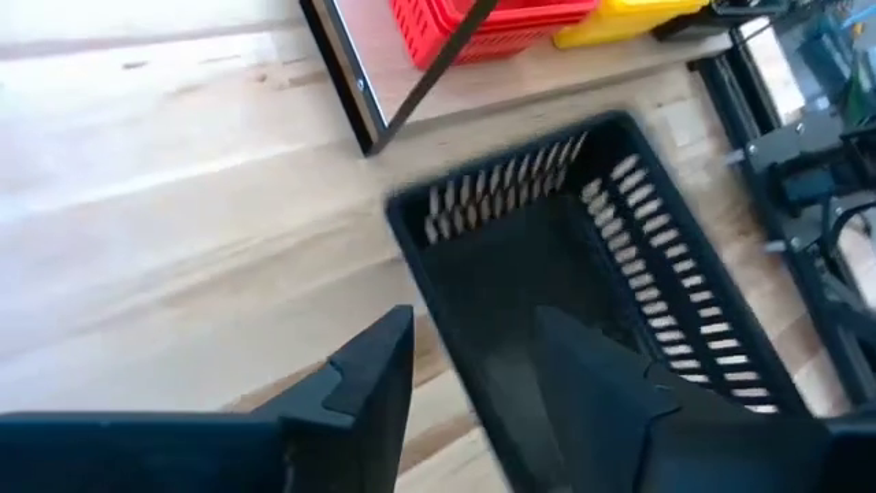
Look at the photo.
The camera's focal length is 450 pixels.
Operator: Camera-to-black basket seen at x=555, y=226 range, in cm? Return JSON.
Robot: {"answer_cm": 37.0}
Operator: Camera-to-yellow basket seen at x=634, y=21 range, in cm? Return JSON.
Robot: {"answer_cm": 35.4}
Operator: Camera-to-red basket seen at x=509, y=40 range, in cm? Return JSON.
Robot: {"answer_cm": 30.0}
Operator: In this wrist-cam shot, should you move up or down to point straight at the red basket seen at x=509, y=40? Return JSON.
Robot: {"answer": "up"}
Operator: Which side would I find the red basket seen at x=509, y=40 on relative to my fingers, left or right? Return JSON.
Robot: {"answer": "right"}
